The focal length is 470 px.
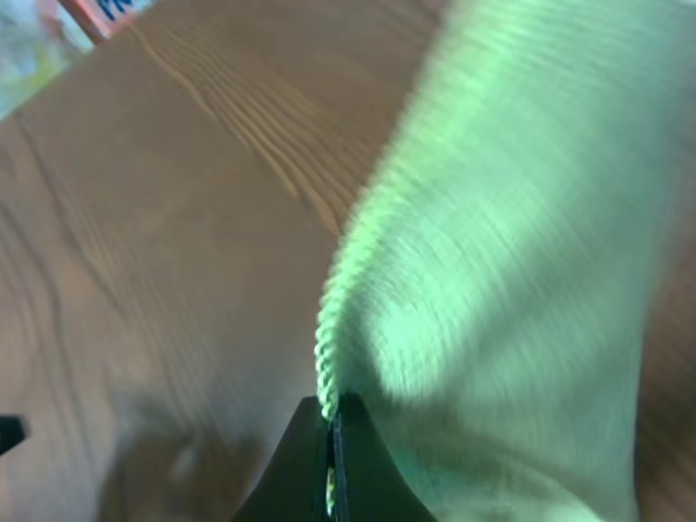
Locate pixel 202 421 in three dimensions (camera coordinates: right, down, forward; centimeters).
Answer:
(-10.7, 11.7, 33.8)

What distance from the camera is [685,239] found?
1.012ft

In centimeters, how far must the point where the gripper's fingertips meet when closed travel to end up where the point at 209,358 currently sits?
28.7

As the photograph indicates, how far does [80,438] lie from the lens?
14.13 inches

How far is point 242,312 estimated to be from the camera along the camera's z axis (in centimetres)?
37.1

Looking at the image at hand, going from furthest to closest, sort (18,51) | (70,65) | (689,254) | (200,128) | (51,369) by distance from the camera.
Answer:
1. (18,51)
2. (70,65)
3. (200,128)
4. (51,369)
5. (689,254)

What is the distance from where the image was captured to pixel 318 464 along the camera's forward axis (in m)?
0.07

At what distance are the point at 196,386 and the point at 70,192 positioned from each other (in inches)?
11.76

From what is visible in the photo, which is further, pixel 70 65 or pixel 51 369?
pixel 70 65

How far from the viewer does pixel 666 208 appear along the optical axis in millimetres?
317

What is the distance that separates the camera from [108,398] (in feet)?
1.21

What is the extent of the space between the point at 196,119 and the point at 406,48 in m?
0.23

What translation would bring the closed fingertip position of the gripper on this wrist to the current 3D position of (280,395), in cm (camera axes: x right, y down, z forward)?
(-4.3, 6.1, 23.7)

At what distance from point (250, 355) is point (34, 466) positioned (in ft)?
0.65

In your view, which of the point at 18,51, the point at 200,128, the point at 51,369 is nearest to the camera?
the point at 51,369

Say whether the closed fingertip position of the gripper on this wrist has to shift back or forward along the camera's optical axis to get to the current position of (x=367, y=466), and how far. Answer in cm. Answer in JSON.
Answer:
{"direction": "back", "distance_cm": 3.0}

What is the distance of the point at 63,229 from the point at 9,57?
0.53 m

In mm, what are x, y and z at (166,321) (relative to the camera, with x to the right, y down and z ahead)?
(-153, 51, 388)

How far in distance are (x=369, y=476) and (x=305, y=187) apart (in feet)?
1.20

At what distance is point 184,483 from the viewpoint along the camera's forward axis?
0.32 meters

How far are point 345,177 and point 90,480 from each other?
311 mm

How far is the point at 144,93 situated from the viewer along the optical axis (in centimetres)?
54.9

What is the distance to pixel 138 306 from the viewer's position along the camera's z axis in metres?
0.40

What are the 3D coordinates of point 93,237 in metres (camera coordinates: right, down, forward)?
(-0.257, -0.024, 0.460)

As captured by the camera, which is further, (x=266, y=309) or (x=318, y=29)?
(x=318, y=29)

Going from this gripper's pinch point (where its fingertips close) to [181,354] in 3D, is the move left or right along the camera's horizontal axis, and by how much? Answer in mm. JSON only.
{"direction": "left", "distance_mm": 127}
